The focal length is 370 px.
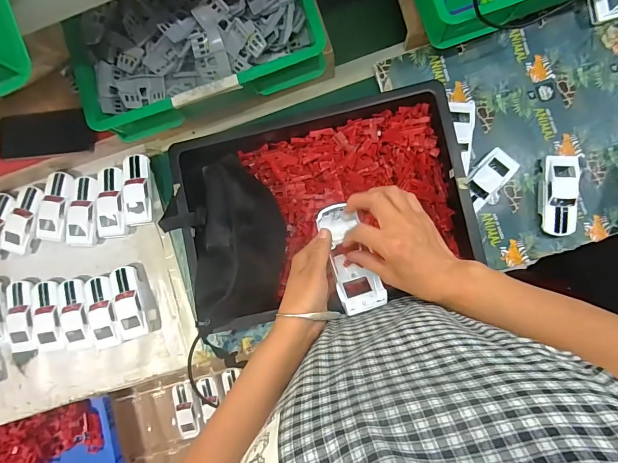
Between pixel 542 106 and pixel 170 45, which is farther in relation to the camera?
pixel 542 106

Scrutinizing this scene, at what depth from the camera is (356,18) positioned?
3.088 ft

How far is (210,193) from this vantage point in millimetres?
606

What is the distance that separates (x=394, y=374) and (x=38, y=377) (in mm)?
777

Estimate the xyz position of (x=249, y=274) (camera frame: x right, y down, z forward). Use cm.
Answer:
(-9.3, 6.6, 57.3)

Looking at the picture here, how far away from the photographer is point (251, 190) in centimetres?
61.9

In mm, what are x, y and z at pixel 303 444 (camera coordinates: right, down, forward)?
(-3, 122, 210)

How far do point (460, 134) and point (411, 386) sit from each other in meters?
0.508

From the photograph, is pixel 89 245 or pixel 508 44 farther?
pixel 89 245

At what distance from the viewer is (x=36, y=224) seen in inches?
27.85

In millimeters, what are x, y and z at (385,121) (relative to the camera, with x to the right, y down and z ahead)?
(124, -179, 599)

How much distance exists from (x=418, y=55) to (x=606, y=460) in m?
0.640

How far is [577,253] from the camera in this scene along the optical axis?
0.693 meters

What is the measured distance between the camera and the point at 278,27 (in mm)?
532

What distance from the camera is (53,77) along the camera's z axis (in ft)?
2.018

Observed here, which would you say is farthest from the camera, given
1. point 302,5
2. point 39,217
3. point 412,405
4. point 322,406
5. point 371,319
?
point 39,217

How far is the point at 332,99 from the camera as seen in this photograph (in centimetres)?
67.0

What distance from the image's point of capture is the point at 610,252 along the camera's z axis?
2.192ft

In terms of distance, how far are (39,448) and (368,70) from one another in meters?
1.210

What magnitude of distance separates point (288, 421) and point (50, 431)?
1.071 metres

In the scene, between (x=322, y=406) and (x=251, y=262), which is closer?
(x=322, y=406)

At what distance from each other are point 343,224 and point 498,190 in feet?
1.120

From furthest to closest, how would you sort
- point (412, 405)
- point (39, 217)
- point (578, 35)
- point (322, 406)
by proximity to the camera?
point (39, 217) → point (578, 35) → point (322, 406) → point (412, 405)
